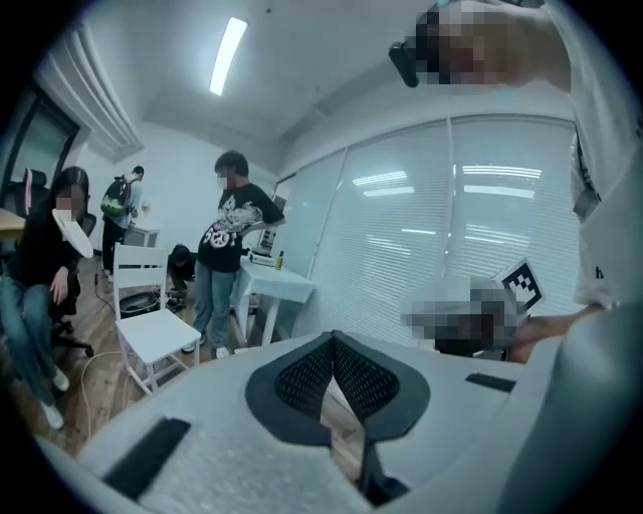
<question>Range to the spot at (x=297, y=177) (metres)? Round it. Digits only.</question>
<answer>2.2</answer>
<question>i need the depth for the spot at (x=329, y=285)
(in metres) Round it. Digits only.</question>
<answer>1.3</answer>
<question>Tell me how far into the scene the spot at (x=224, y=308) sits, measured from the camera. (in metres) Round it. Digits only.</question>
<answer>1.0</answer>
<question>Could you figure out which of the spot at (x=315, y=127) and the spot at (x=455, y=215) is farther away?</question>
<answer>spot at (x=315, y=127)</answer>
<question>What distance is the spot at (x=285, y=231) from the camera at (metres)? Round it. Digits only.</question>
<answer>2.0</answer>
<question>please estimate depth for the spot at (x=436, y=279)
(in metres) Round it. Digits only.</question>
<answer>0.7</answer>
